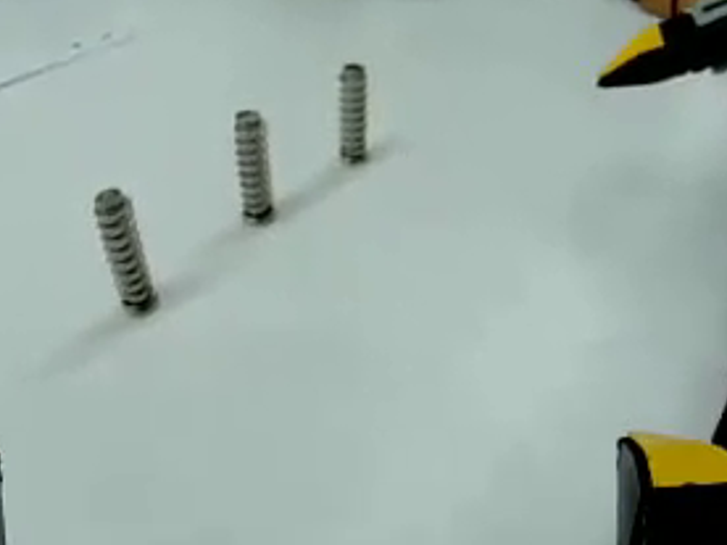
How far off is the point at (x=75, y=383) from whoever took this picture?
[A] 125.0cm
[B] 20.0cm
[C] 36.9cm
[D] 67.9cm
B
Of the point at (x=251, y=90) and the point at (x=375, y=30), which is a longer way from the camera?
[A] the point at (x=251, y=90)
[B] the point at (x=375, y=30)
B
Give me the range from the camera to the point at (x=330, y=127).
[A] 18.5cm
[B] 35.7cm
B
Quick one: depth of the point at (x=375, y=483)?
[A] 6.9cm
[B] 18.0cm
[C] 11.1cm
B
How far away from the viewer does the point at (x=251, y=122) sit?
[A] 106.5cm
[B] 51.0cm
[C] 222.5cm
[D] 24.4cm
D
